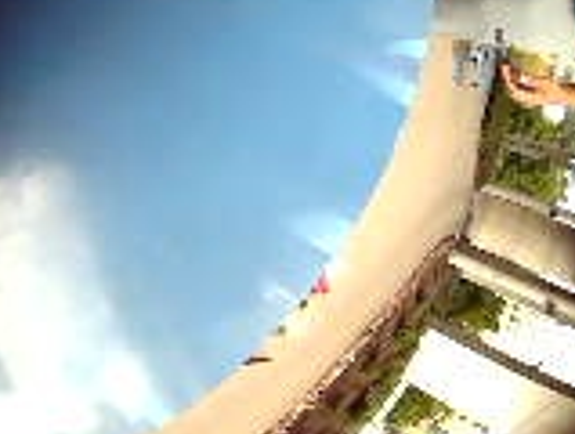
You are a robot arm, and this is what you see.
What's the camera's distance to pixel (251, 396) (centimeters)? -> Depth: 207.3 cm.
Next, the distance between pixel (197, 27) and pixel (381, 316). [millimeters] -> roughly 5079 mm
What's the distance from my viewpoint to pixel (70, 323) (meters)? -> I'd estimate 0.100 m.
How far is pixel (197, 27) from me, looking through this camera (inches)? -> Somewhere near 3.4 in.
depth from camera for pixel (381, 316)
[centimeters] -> Depth: 454.5 cm.
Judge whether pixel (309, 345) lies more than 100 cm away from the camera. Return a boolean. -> true
